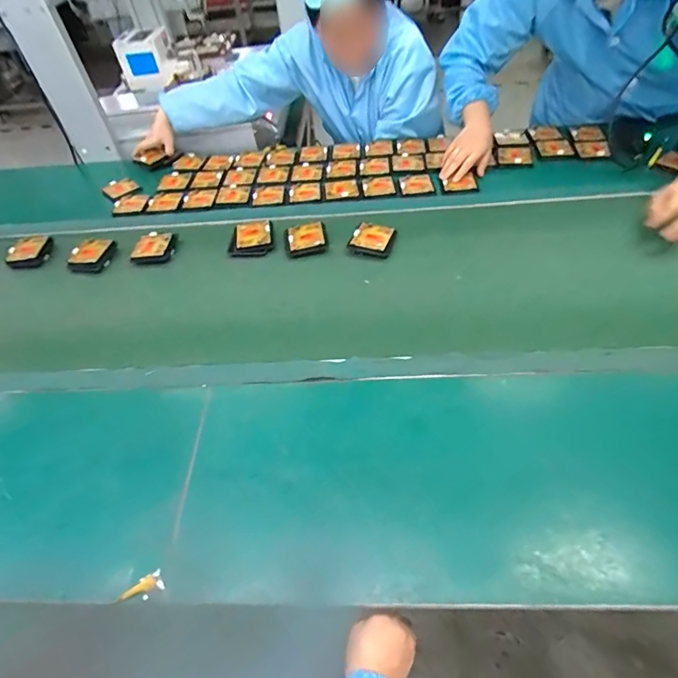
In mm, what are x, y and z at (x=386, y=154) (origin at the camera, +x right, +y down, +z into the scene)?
(120, -462, 1153)

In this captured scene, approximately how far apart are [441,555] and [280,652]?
0.799 meters

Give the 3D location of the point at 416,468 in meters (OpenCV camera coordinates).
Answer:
(0.106, 0.176, 0.628)

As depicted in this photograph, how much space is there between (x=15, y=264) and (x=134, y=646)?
95.9 centimetres

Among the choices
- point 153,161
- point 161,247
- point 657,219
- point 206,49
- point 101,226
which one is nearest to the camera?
point 657,219

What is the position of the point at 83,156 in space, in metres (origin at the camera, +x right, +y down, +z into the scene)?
(-0.732, -0.522, 1.320)

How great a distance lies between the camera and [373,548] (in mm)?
608

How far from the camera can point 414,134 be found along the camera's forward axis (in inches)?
47.69

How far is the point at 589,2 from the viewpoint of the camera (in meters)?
0.939

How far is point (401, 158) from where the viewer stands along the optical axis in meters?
1.122

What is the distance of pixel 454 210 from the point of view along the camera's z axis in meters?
0.941

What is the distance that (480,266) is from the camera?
0.845 meters

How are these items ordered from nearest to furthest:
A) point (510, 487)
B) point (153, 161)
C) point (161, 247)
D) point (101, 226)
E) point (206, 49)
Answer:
point (510, 487) < point (161, 247) < point (101, 226) < point (153, 161) < point (206, 49)

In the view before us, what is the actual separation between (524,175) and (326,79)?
23.41 inches

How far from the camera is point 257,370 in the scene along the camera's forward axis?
73.1 cm

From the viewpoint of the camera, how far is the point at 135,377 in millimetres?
754

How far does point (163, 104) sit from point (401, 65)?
0.594 metres

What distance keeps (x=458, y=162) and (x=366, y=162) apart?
233mm

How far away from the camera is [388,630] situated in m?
0.525

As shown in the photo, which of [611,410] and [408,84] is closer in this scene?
[611,410]

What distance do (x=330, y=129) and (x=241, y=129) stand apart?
0.285m

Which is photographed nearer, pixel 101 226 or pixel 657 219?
pixel 657 219

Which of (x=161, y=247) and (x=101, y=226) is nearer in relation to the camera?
(x=161, y=247)
